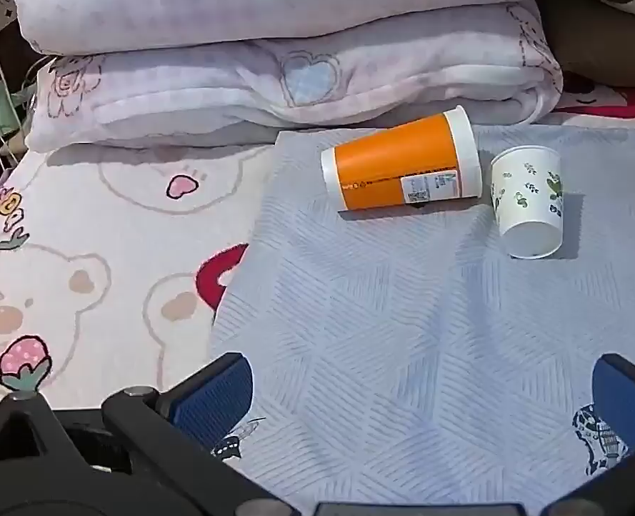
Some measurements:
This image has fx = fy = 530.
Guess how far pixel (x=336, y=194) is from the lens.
Looks like 0.464 m.
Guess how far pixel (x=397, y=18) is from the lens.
Looks like 0.507 m.
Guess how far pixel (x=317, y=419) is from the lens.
Looks like 0.360 m.
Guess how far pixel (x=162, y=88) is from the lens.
Looks like 0.543 m.
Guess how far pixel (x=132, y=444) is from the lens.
Looks like 0.083 m.
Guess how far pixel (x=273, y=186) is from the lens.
Looks like 0.541 m.
